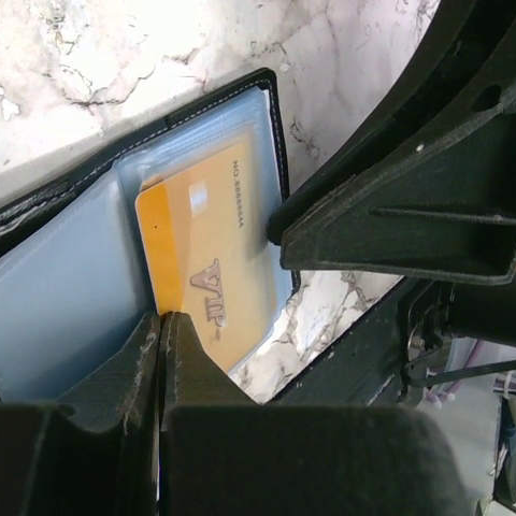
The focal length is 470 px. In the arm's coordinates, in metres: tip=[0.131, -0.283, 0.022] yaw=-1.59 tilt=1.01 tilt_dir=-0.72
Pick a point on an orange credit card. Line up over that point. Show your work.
Orange credit card: at (208, 258)
Spot straight below the gripper: (140, 314)
Error right in the picture ≈ 0.023 m
Error up in the picture ≈ 0.017 m
Picture right, in the arm's axes = (cos(yaw), sin(yaw)) = (cos(-1.59), sin(-1.59)) = (-0.019, -1.000)
Picture up, in the arm's axes = (-sin(yaw), cos(yaw)) = (1.000, -0.019)
Move = error right × picture right + error up × picture up = 0.023 × (-0.019, -1.000) + 0.017 × (1.000, -0.019) = (0.017, -0.023) m
Goal = tip + move = (0.131, -0.283) + (0.017, -0.023) = (0.148, -0.306) m
Length of the move = √(0.017² + (-0.023)²) = 0.029 m
Lined up to begin with (within 0.02 m)? 0.029 ≥ 0.02, so no
